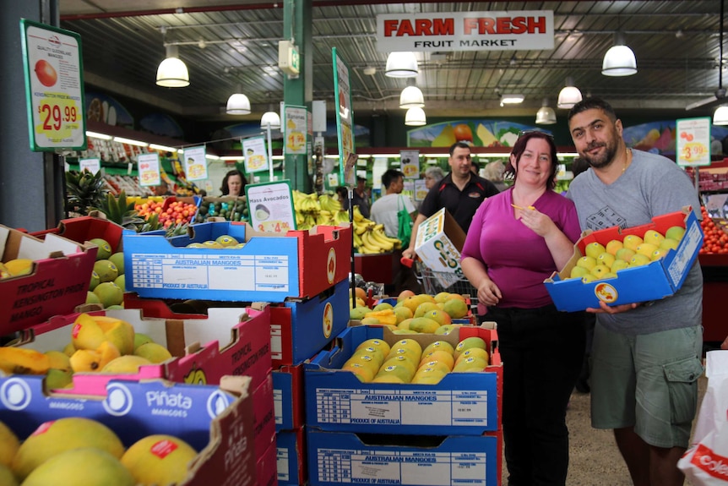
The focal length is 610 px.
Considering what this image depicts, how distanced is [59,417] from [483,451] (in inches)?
44.7

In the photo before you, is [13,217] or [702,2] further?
[702,2]

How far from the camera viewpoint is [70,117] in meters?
2.44

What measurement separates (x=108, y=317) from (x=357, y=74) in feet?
46.6

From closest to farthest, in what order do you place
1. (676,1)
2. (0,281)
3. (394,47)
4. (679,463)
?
(0,281)
(679,463)
(394,47)
(676,1)

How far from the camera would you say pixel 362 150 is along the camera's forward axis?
17.5 meters

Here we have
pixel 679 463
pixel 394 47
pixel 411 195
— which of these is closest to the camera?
pixel 679 463

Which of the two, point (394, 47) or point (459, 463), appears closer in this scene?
point (459, 463)

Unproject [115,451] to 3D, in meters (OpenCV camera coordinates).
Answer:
(-0.36, 0.30, 0.88)

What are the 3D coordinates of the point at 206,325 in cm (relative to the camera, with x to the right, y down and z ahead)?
(-41, 21, 158)

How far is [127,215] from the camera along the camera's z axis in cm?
362

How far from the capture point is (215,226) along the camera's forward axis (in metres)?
2.37

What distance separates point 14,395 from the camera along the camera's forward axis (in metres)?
0.97

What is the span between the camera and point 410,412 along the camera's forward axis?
172cm

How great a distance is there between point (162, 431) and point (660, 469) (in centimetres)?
211

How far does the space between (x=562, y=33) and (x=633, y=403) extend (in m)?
9.84

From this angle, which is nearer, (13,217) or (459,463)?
(459,463)

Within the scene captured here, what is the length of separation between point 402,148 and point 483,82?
289 cm

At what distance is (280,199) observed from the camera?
11.0 ft

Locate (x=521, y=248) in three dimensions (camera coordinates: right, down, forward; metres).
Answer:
(0.66, 0.02, 2.55)

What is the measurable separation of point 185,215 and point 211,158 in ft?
39.9

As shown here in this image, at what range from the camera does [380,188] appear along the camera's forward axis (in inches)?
656

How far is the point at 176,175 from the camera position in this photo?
1711cm
